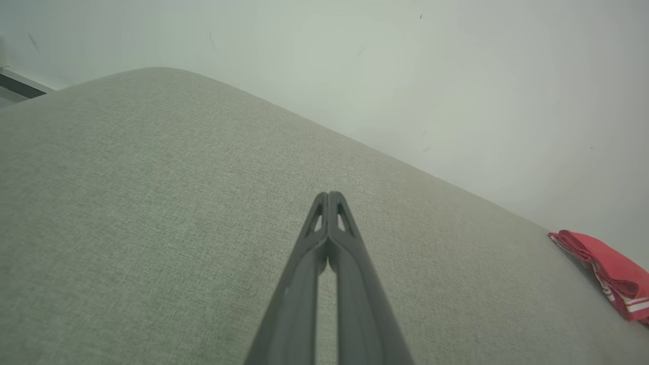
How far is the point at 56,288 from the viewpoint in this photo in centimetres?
13.6

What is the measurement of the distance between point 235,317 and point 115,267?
85mm

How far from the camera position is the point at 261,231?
0.217 metres

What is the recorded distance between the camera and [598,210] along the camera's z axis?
2.341 feet

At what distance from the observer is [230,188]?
0.782ft

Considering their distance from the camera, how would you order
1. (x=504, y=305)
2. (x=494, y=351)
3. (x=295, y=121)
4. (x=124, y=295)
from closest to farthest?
(x=124, y=295) < (x=494, y=351) < (x=504, y=305) < (x=295, y=121)

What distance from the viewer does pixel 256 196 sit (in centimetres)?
24.3

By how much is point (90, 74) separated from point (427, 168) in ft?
3.089

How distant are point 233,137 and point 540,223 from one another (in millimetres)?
928

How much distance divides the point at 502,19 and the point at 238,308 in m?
0.697

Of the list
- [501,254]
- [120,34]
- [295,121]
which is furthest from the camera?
[120,34]

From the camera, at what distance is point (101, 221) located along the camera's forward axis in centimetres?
17.3

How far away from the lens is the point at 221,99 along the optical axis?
386 millimetres

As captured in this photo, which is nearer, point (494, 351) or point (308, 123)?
point (494, 351)

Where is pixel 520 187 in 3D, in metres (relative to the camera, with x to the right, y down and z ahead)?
(0.565, -0.017, 0.696)

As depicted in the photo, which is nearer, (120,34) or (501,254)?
(501,254)

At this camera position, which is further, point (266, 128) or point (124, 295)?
point (266, 128)

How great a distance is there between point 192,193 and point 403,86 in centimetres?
53.6

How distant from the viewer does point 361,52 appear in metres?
0.548

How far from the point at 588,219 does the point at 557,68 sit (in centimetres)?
51.8

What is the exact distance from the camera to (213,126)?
0.308 meters

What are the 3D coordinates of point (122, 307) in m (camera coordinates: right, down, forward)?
(-0.125, 0.071, 0.145)

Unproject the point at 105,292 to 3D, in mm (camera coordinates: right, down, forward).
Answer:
(-137, 62, 146)
